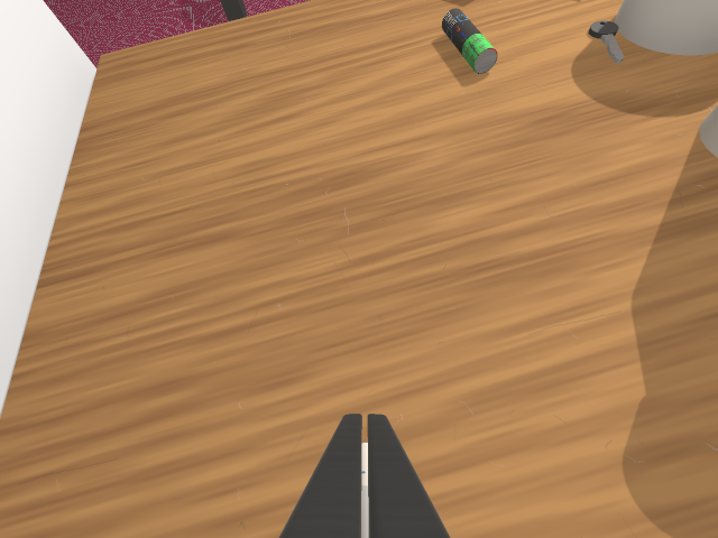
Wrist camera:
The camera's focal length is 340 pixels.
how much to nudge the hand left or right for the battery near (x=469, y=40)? 77 millimetres right.
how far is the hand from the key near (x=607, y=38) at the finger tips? Roughly 326 millimetres.
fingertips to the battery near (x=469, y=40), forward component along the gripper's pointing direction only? Roughly 220 millimetres.
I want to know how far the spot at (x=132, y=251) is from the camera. Roughly 207 millimetres.
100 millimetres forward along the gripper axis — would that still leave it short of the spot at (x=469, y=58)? Yes.
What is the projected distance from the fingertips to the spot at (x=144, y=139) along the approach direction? Roughly 208 millimetres.
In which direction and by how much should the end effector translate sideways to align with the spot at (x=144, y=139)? 173 millimetres left.
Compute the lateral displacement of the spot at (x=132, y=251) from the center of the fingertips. 143 millimetres left.
